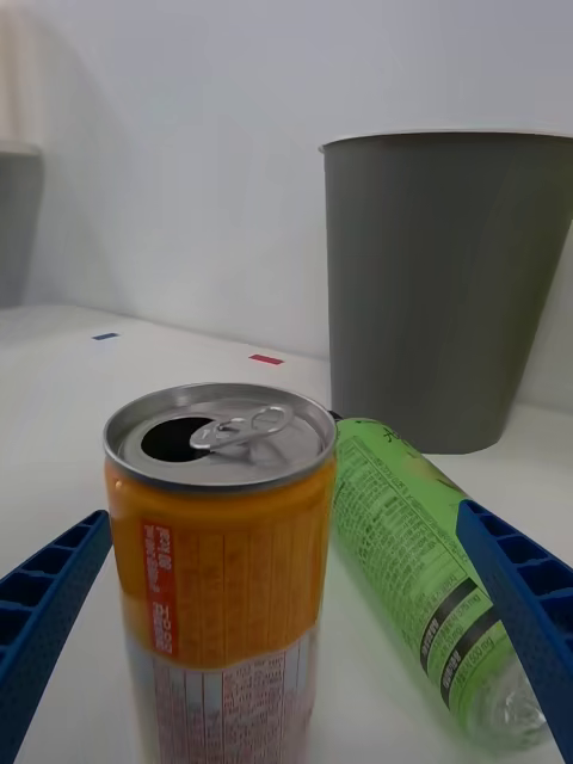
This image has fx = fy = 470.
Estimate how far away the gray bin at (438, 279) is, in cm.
33.8
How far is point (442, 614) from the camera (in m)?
0.163
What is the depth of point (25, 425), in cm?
40.0
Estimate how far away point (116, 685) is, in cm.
18.6
